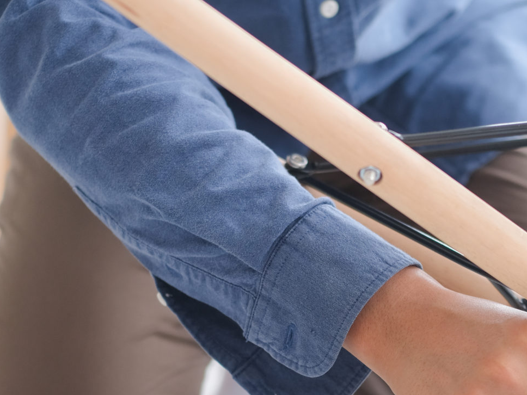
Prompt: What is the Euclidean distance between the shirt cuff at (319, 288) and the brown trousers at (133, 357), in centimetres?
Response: 43.8

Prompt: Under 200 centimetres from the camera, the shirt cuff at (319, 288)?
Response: Yes

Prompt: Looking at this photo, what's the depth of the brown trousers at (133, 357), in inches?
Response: 53.0

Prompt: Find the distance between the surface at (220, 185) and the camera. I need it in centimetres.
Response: 95.3

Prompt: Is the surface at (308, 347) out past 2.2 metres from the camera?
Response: No

